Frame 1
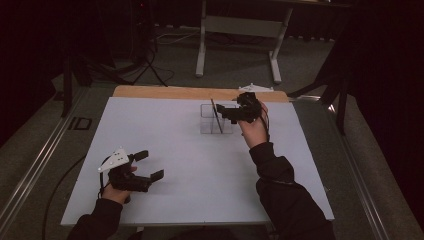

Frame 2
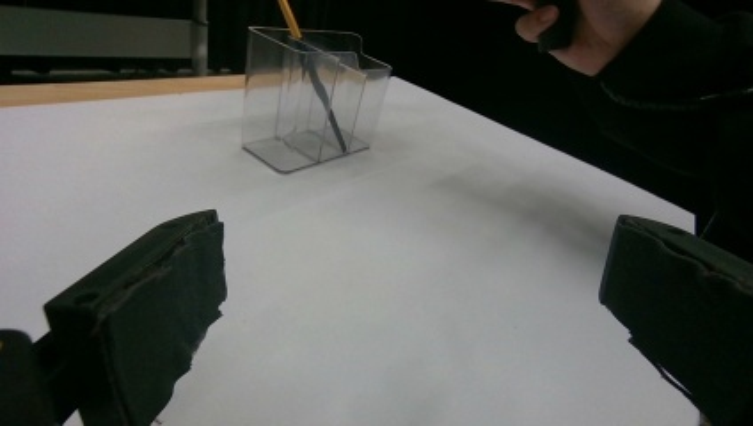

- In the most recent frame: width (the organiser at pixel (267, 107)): 129 mm
